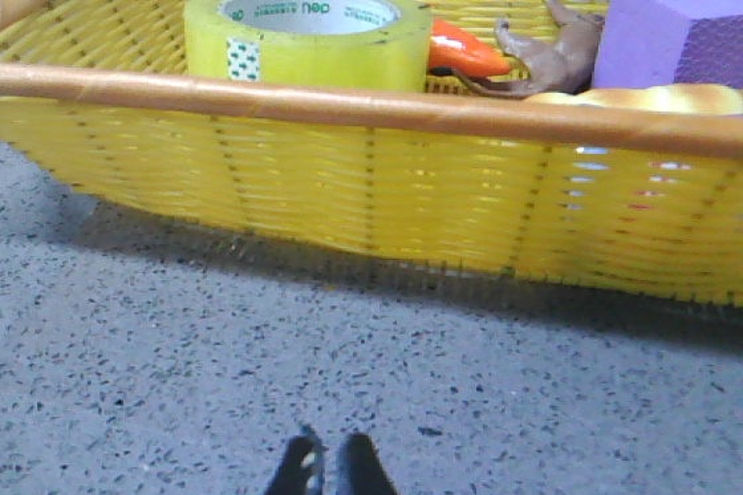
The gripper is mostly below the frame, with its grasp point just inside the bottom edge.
1. whats the distance to the tape seen at (x=308, y=43) from the gripper fingers
(A) 845 millimetres
(B) 189 millimetres
(C) 89 millimetres
(D) 399 millimetres
(B)
2. How far to the left or right of where the gripper is pointing is the purple block?
(A) right 148 millimetres
(B) left 148 millimetres
(A)
3. right shift needed to reach the yellow basket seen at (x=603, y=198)?
(A) No
(B) Yes
(B)
4. If the gripper moves 30 millimetres in the direction it points, is it still short of the yellow basket, or not?
(A) Yes
(B) No
(A)
5. How far is the purple block from me, looking through this camera?
(A) 167 millimetres
(B) 485 millimetres
(C) 285 millimetres
(C)
